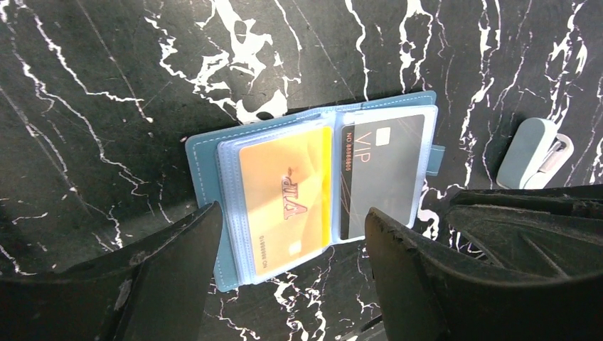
- estimated depth of the surface at x=481, y=72 (centimeters): 21.5
- d(the surface at x=208, y=244, the surface at x=391, y=220) (centimeters): 7.5
- the surface at x=249, y=89 z-depth (centimeters): 15.4
